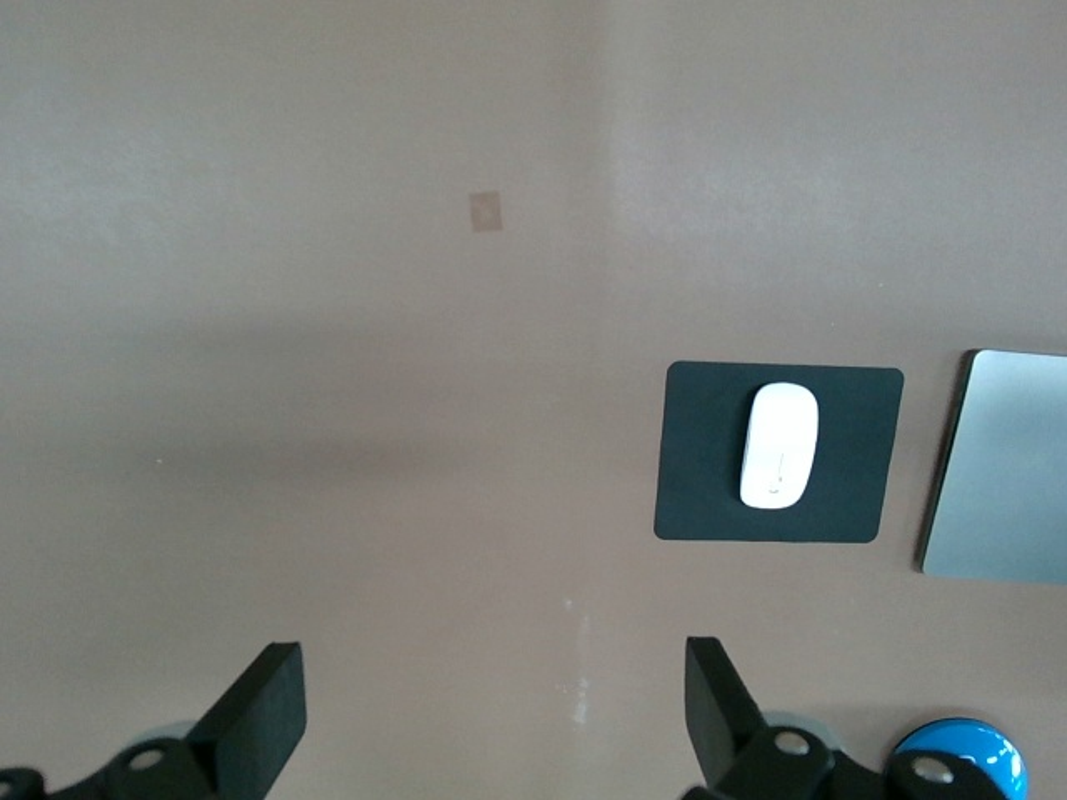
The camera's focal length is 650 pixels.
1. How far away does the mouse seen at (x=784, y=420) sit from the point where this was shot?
54.6 centimetres
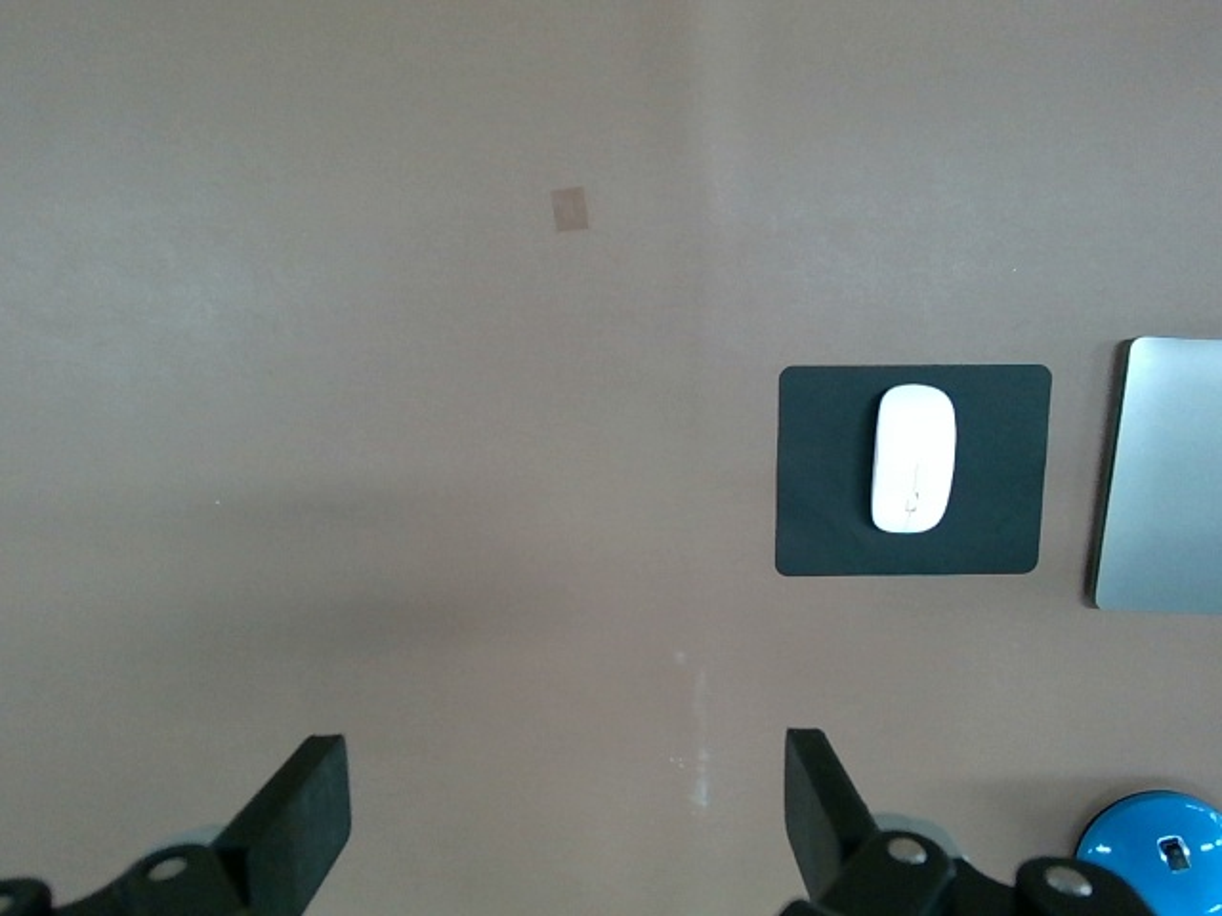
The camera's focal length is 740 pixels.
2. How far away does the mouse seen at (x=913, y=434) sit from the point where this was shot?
54.8 centimetres
